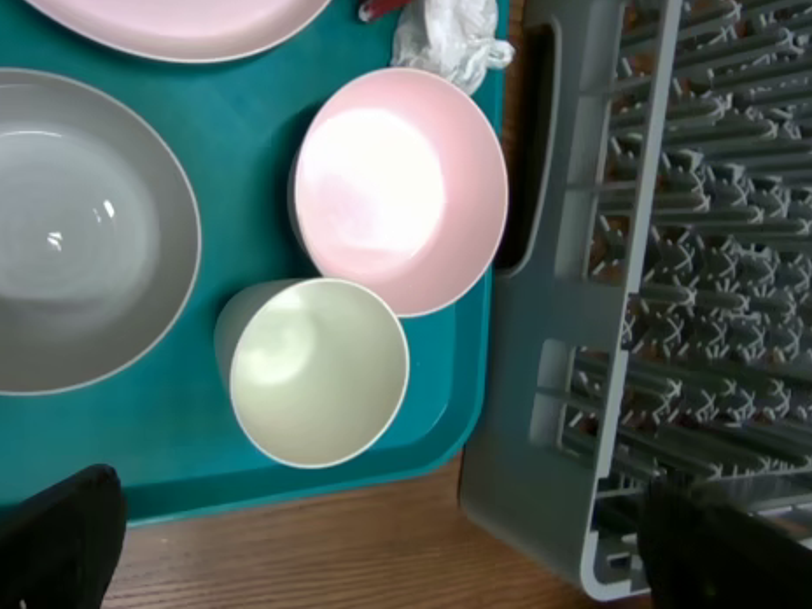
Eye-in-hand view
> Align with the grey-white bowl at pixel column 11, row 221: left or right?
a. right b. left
b. left
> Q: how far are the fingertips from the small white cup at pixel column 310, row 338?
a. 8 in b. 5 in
a. 8 in
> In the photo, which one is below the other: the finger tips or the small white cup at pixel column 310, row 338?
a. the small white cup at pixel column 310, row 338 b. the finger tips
b. the finger tips
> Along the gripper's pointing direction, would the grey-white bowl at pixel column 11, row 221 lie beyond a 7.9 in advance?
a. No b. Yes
a. No
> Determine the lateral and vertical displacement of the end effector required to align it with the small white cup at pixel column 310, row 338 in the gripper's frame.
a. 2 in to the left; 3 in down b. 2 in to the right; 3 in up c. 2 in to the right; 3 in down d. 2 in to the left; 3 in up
a. 2 in to the left; 3 in down
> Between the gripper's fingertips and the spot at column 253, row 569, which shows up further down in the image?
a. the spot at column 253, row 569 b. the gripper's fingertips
a. the spot at column 253, row 569
